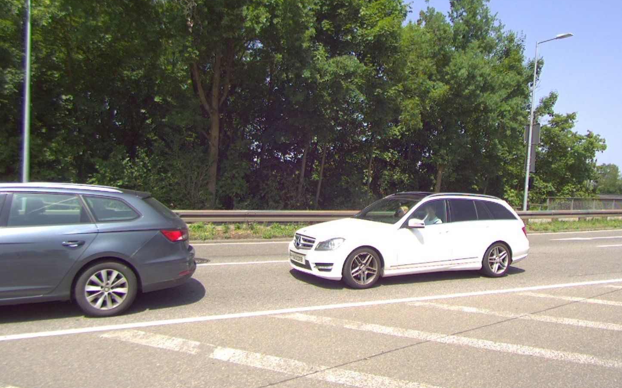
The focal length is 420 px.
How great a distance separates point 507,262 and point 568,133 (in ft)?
63.1

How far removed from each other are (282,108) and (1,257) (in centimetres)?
1184

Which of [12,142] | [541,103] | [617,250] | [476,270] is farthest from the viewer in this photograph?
[541,103]

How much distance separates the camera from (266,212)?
1274 centimetres

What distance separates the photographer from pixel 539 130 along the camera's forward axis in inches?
959

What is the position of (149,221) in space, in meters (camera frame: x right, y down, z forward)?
(-1.94, 0.31, 5.12)

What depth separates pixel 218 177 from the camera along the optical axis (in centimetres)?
1961

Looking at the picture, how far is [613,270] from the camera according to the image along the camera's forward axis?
811cm

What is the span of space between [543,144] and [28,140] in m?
25.3

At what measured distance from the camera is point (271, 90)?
15727 mm

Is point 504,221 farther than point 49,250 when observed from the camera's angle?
Yes

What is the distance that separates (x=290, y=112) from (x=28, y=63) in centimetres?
834

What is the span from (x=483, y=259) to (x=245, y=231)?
265 inches

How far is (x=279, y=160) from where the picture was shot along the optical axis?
1859 centimetres

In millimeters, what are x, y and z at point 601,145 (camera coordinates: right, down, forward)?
(16475, -2648, 23973)

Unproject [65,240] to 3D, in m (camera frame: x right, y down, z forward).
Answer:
(-2.68, 0.49, 4.65)

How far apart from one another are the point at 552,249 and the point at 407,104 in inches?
292

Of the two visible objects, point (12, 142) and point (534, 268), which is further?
point (12, 142)

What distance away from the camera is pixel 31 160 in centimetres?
1667

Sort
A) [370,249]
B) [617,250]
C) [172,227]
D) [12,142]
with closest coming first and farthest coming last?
[172,227]
[370,249]
[617,250]
[12,142]

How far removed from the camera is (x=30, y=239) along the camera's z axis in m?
4.52

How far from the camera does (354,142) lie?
82.1ft
